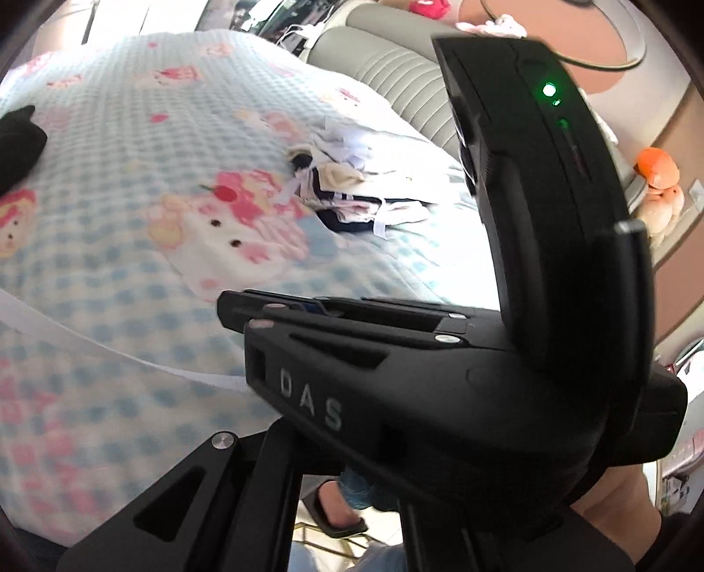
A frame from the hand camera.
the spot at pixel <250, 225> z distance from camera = 31cm
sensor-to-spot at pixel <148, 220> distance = 23cm
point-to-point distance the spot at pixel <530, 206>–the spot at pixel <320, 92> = 81cm
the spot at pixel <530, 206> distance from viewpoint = 4cm
